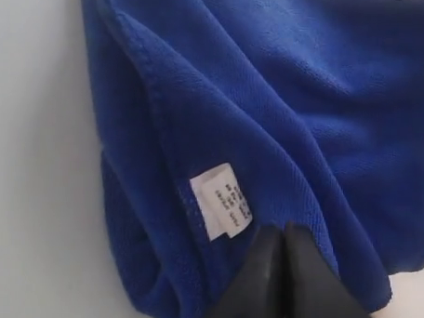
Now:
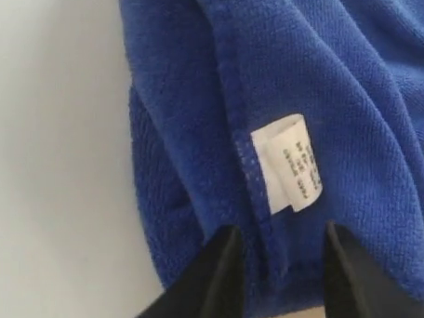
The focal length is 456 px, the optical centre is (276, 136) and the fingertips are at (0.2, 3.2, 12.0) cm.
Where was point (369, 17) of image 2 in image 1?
[293, 82]
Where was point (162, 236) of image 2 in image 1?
[129, 265]
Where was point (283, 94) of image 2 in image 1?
[211, 149]
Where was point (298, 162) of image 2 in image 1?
[228, 199]
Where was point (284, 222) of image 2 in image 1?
[222, 246]
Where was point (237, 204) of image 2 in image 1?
[181, 234]
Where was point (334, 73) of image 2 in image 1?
[251, 131]
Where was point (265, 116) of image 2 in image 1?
[199, 166]
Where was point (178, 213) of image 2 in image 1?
[140, 245]
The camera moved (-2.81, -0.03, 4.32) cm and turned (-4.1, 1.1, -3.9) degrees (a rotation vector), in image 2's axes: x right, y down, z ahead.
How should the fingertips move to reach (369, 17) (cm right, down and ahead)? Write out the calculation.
In image 1: (293, 82)
Lens distortion: small
With the camera's turn undone = (293, 82) rotated by (4.1, -1.1, 3.9) degrees = (289, 50)
Parallax in x = 289 − 369 = -80 px
Pixels from centre = 289 − 276 = 13 px
Depth = (focal length × move right − pixels from centre × move ahead) ÷ parallax = (456 × (-2.81) − 13 × 4.32) ÷ (-80) = (-1281.36 − 56.16) ÷ (-80) = -1337.52 ÷ (-80) = 16.7 cm
Right of the camera = (x − centre x) × depth ÷ focal length = (369 − 276) × 16.7 ÷ 456 = 3.4 cm
Down from the camera = (y − centre y) × depth ÷ focal length = (17 − 136) × 16.7 ÷ 456 = -4.4 cm
Offset = (right, down, depth) − fingertips = (3.4, -4.4, 16.7) − (0.2, 3.2, 12.0) = (3.2, -7.6, 4.7) cm
If I closed now, would that point be between the fingertips? no
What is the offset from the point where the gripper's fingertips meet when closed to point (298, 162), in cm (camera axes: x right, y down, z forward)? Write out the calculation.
In image 1: (228, 199)
Lens distortion: small
With the camera's turn undone = (228, 199) rotated by (4.1, -1.1, 3.9) degrees = (216, 162)
Parallax in x = 216 − 298 = -82 px
Pixels from centre = 216 − 276 = -60 px
Depth = (focal length × move right − pixels from centre × move ahead) ÷ parallax = (456 × (-2.81) − (-60) × 4.32) ÷ (-82) = (-1281.36 − (-259.2)) ÷ (-82) = -1022.16 ÷ (-82) = 12.5 cm
Right of the camera = (x − centre x) × depth ÷ focal length = (298 − 276) × 12.5 ÷ 456 = 0.6 cm
Down from the camera = (y − centre y) × depth ÷ focal length = (162 − 136) × 12.5 ÷ 456 = 0.7 cm
Offset = (right, down, depth) − fingertips = (0.6, 0.7, 12.5) − (0.2, 3.2, 12.0) = (0.4, -2.5, 0.5) cm
If I closed now, would that point be between the fingertips? no
